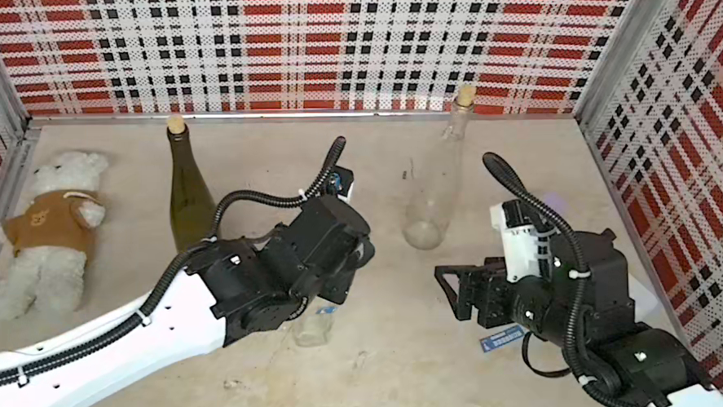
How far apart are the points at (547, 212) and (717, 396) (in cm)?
20.2
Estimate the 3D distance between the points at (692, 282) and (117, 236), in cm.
96.7
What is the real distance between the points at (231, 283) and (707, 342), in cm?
84.9
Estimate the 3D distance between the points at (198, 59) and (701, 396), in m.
0.950
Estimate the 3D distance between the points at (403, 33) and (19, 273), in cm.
80.3
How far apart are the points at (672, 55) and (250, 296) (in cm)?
90.9
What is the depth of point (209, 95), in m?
1.266
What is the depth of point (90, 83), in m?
1.227
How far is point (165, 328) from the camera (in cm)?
47.7
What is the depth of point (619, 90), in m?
1.163
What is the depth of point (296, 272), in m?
0.544
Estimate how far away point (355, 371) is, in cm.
90.1
